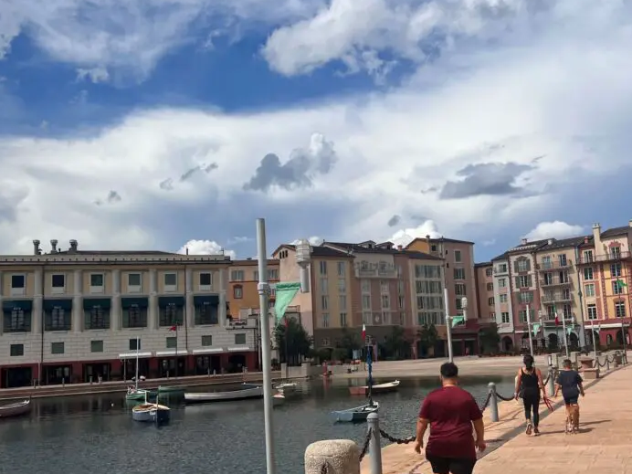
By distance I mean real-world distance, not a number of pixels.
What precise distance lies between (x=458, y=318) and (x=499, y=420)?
17.8ft

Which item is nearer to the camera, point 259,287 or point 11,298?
point 259,287

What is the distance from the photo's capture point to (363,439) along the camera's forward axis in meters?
25.2

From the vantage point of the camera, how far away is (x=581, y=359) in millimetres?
39858

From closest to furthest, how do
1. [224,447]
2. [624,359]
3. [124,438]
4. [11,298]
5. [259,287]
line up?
[259,287] → [224,447] → [124,438] → [624,359] → [11,298]

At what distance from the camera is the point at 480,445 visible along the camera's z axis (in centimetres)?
755

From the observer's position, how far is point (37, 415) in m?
44.7

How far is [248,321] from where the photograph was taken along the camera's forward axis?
248ft

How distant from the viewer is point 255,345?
245ft

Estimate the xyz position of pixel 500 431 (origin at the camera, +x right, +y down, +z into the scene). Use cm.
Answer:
(439, 462, 1594)

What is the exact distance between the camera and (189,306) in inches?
2883

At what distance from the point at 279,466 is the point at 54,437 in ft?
53.7

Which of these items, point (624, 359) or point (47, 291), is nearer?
point (624, 359)

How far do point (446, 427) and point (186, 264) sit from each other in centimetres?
6820

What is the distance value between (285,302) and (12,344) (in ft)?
220

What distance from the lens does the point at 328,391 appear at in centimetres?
5281

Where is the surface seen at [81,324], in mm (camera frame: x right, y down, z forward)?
(-23225, 8761, 70124)

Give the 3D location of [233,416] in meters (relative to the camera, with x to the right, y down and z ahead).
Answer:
(-4.39, 9.63, 37.00)

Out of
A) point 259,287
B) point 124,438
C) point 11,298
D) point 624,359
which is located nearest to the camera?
point 259,287

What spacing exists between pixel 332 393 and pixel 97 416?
16.8 metres

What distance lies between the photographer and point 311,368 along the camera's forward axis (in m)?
71.9

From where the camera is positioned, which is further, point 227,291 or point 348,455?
point 227,291

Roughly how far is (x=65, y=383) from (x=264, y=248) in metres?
67.0
